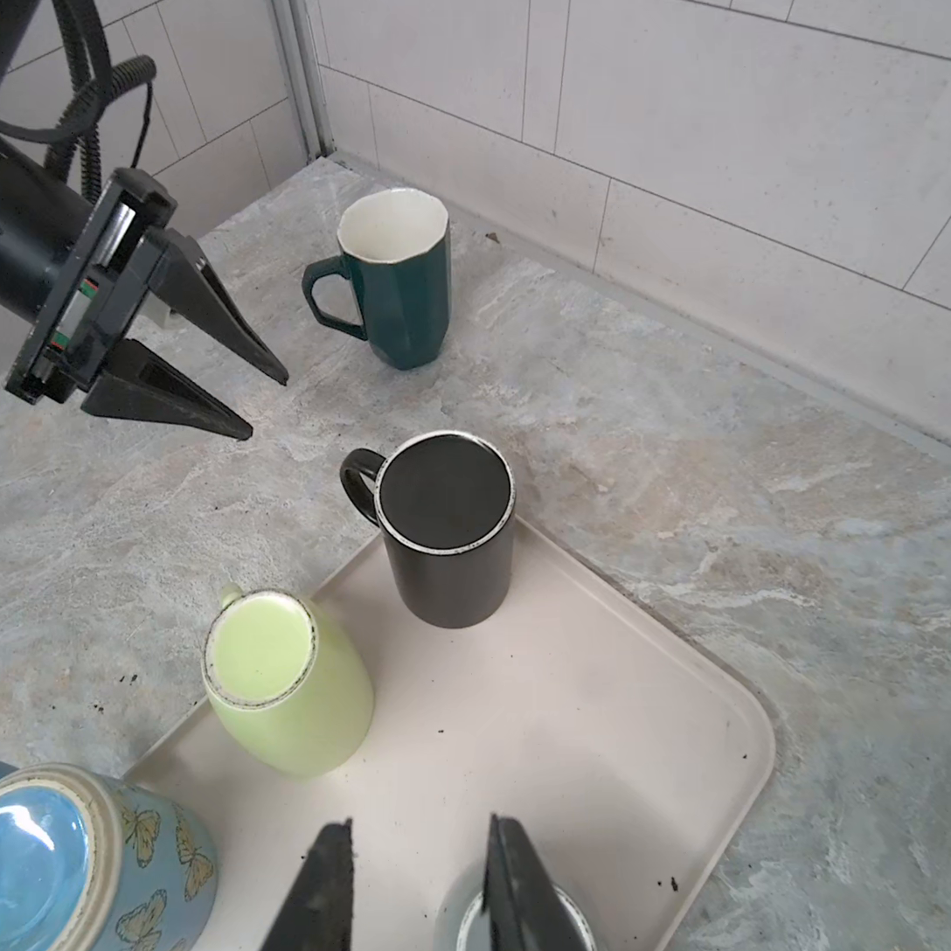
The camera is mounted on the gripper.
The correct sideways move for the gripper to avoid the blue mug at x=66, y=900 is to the right.
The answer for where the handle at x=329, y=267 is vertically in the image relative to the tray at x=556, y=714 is up.
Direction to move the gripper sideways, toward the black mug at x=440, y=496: right.
